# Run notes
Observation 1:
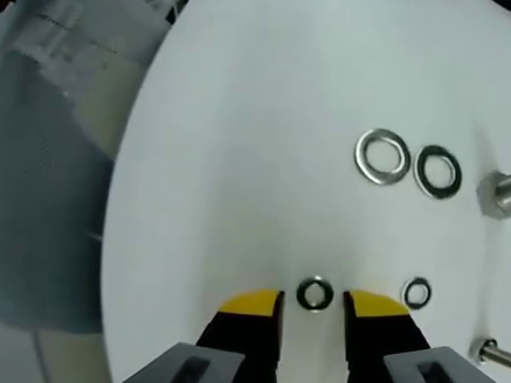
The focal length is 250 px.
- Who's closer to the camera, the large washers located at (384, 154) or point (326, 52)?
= large washers located at (384, 154)
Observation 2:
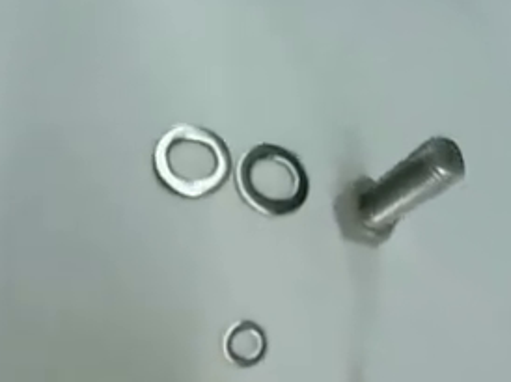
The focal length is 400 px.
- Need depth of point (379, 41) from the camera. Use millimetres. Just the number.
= 258
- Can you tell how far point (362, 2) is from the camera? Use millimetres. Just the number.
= 275
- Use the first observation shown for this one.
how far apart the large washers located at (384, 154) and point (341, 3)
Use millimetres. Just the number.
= 164
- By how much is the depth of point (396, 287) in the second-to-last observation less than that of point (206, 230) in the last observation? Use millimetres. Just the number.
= 55
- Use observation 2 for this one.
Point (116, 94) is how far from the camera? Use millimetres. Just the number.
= 181
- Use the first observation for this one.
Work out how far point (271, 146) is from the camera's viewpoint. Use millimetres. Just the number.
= 147
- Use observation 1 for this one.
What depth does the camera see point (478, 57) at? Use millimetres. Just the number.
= 134
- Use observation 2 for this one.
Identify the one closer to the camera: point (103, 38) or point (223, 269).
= point (223, 269)
